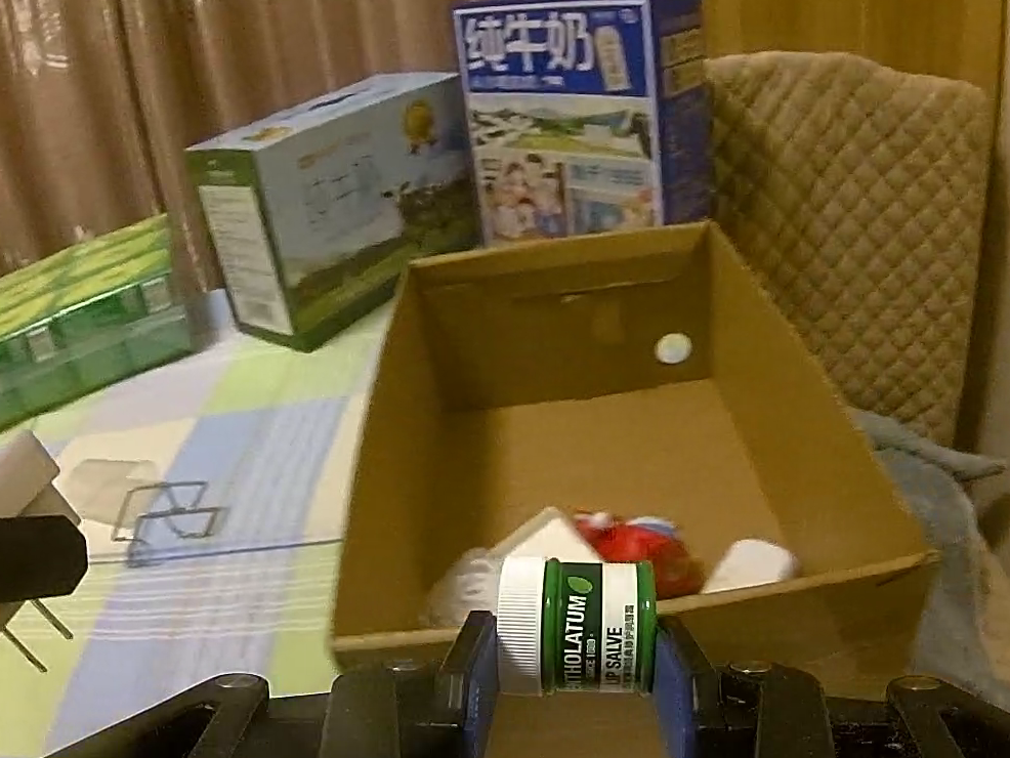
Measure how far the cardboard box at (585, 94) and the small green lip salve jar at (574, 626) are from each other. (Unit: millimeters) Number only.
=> 608
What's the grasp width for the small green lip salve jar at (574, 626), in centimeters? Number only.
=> 2.9
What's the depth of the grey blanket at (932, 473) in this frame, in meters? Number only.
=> 0.792
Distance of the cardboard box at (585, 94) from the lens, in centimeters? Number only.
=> 63.4
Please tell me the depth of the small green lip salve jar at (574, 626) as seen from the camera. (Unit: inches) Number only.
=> 5.4
